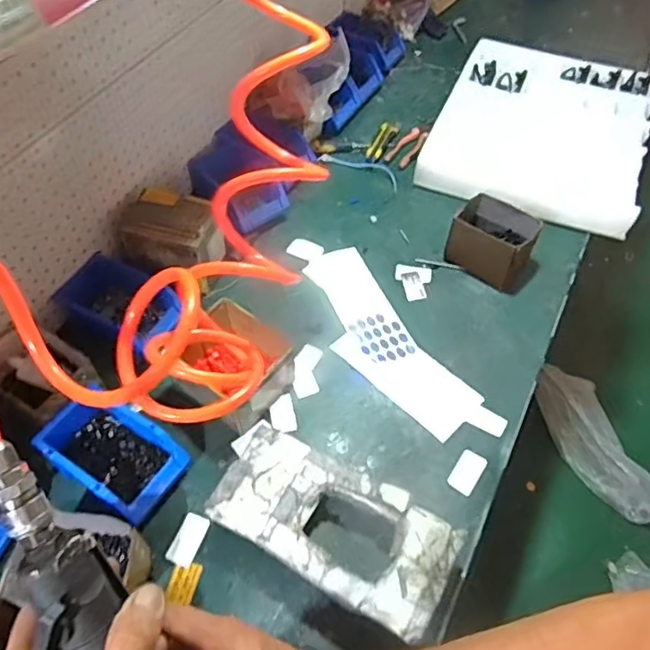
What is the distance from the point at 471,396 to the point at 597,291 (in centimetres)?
143.0

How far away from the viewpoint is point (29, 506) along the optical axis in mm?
310

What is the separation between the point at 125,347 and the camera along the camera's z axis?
49.6 cm

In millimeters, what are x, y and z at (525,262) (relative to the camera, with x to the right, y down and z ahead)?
(370, -115, 1064)

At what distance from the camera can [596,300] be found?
2.122 metres

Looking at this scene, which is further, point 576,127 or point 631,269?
point 631,269

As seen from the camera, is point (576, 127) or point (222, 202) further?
point (576, 127)

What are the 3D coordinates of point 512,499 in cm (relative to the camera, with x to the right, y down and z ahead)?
(50.3, 46.6, 154.4)

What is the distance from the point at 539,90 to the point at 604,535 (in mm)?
1135

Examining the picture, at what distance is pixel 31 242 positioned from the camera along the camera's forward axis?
86.6cm

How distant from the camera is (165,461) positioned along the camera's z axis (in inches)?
33.07

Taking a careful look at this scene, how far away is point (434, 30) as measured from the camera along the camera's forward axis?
156.7 cm

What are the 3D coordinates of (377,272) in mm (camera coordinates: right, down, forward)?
(98, -100, 1087)

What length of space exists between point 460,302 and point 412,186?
302mm

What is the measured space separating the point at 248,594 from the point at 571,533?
1079 mm

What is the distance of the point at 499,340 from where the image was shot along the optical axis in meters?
1.004

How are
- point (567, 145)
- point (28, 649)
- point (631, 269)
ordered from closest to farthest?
point (28, 649), point (567, 145), point (631, 269)

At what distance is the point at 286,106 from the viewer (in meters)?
1.153

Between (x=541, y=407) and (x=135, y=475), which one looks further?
(x=541, y=407)

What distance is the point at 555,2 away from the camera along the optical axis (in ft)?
5.576

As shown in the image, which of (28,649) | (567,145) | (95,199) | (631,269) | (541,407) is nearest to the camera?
(28,649)

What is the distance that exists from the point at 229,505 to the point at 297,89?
0.813m

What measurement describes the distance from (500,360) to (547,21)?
1224mm
